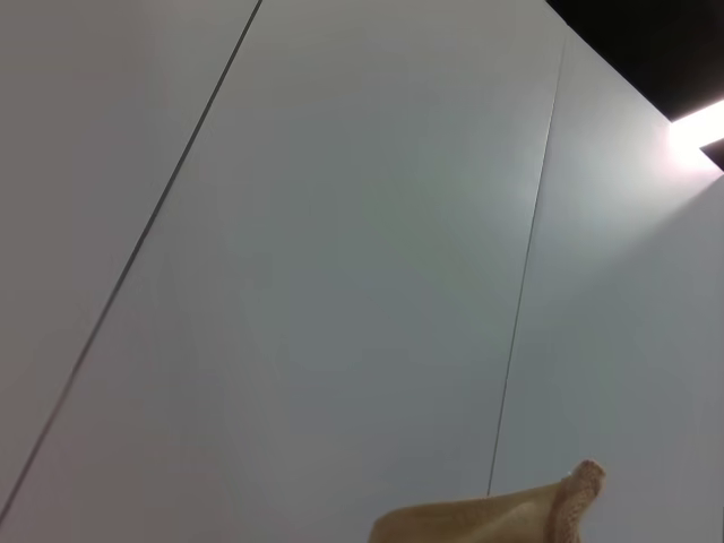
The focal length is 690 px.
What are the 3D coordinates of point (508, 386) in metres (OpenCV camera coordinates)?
(0.162, 0.118, 0.729)

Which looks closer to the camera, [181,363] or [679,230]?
[181,363]

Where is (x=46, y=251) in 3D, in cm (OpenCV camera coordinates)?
(-21.8, -1.6, 49.4)

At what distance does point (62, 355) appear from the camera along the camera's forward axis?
0.487 m

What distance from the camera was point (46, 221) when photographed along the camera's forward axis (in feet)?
1.633

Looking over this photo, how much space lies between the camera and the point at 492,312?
0.739 meters

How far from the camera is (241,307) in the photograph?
0.572 m

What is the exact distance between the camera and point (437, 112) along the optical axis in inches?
29.49

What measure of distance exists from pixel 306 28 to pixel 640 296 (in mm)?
544

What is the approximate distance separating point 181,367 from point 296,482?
0.447 ft

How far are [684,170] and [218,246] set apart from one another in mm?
757

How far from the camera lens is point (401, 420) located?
2.101 feet

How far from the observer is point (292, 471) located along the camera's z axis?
56.8 centimetres

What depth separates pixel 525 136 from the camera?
2.714ft

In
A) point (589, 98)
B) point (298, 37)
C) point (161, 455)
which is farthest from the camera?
point (589, 98)

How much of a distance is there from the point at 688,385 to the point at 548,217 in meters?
0.312

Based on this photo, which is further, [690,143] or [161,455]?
[690,143]

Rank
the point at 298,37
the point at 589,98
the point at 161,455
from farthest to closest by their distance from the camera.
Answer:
1. the point at 589,98
2. the point at 298,37
3. the point at 161,455

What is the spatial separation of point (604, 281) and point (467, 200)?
23.4 cm

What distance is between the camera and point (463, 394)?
69.2 centimetres

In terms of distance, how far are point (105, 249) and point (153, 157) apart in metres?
0.086

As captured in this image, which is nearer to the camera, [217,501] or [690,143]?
[217,501]

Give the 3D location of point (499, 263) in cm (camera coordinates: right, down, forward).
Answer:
(16.0, -1.3, 76.1)
